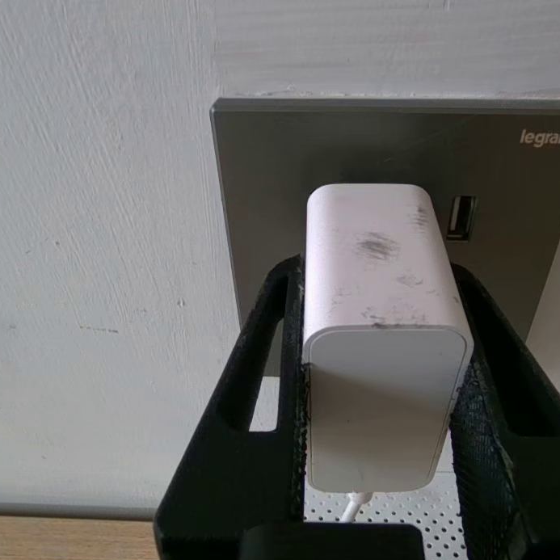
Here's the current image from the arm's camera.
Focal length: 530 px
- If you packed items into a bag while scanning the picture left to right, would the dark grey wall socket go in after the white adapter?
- Yes.
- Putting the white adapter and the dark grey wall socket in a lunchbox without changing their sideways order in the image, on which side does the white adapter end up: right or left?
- Left.
